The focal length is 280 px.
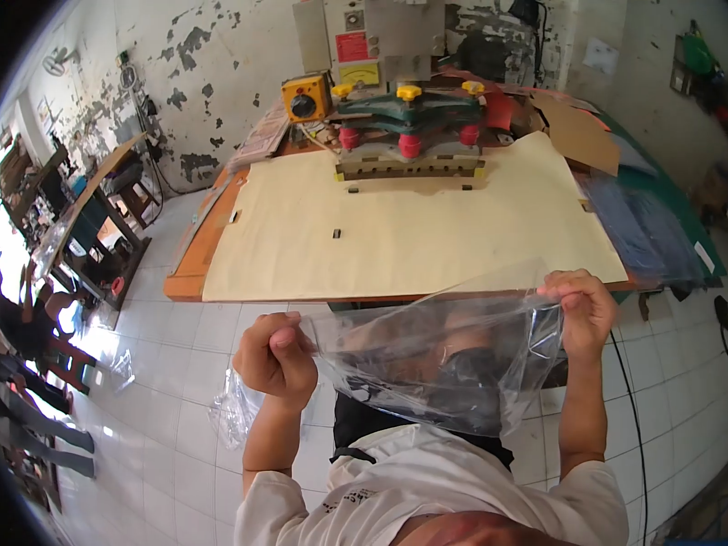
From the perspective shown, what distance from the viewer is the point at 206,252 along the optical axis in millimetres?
622

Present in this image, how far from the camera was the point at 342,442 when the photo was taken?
0.59 m

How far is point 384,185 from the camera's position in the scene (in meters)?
0.65

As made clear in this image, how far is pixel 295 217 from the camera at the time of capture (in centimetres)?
62.1

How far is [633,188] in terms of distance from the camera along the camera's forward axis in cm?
54.1

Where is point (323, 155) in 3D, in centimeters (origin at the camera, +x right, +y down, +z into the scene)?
(-12.5, -34.0, 76.6)

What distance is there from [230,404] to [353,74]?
147.5cm

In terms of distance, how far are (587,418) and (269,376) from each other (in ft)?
1.36

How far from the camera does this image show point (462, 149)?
48.1 cm

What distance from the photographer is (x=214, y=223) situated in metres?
0.68

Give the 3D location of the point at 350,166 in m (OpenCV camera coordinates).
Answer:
(-0.031, -0.217, 0.548)

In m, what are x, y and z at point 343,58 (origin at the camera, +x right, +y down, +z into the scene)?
(-0.072, -0.560, 0.582)

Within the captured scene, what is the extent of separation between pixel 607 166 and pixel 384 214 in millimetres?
675

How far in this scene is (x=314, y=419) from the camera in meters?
1.21

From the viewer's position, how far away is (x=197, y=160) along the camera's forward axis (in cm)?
249.2

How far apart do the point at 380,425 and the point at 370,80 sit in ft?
2.75
